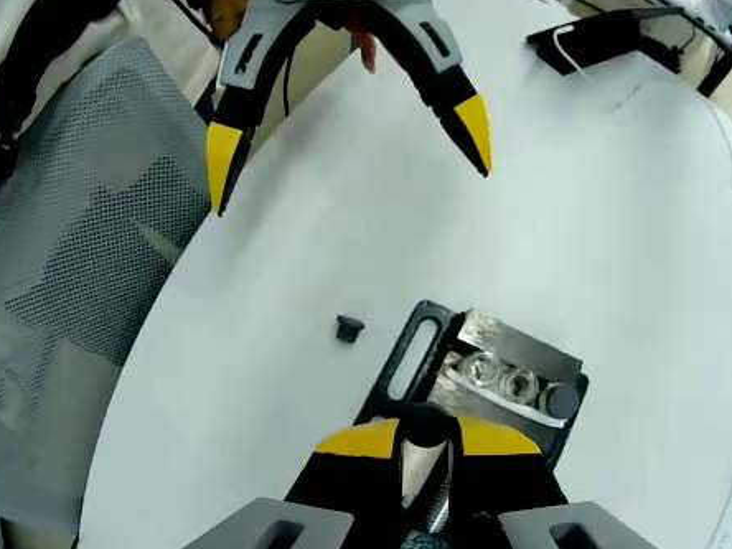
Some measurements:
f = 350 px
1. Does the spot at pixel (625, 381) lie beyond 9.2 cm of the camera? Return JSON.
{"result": true}
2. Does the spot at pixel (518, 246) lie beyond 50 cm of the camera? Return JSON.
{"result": false}
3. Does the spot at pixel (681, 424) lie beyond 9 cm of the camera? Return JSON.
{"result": true}
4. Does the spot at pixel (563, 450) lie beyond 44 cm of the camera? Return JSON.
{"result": false}
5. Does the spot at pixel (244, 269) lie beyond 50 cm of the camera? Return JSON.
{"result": false}
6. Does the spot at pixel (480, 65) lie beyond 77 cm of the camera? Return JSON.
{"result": false}
